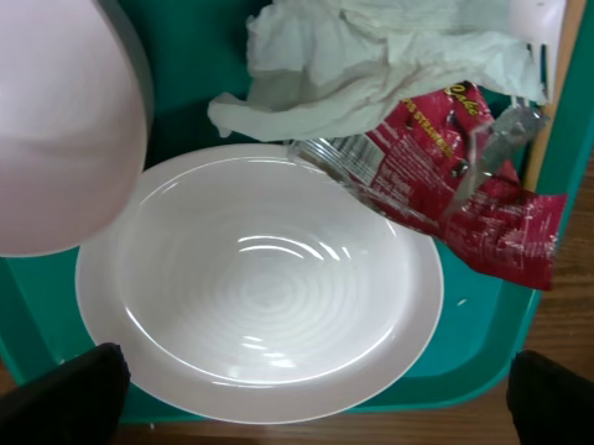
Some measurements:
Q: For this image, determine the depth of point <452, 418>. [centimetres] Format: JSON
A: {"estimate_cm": 29.8}
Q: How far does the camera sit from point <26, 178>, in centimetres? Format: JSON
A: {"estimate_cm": 18.3}
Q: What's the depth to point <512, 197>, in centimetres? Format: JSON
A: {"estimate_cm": 16.5}
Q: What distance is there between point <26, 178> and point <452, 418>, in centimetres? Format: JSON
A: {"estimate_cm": 31.4}
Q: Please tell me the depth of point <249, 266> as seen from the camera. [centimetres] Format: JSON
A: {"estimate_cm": 22.0}
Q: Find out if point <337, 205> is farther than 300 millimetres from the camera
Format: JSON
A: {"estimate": false}
